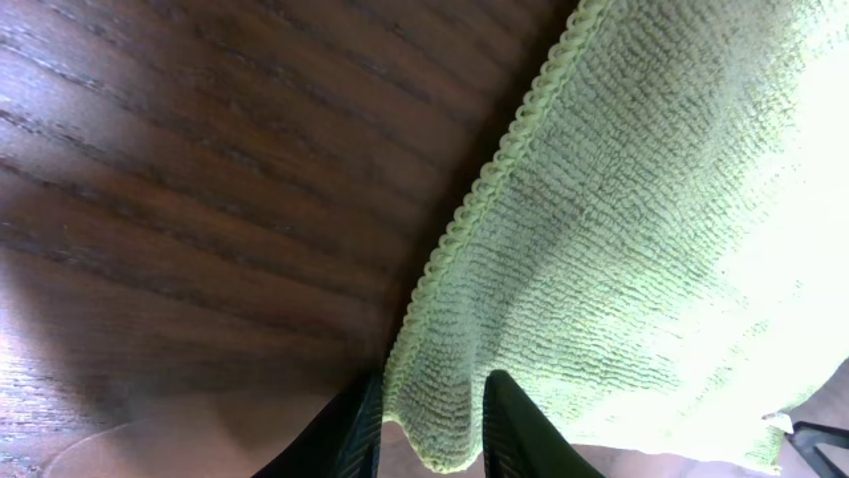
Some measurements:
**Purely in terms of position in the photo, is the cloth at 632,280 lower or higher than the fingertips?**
The cloth at 632,280 is higher in the photo.

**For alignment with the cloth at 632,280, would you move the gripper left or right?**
Right.

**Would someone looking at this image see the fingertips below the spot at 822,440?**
No.

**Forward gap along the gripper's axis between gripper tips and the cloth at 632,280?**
About 31 millimetres along the axis.

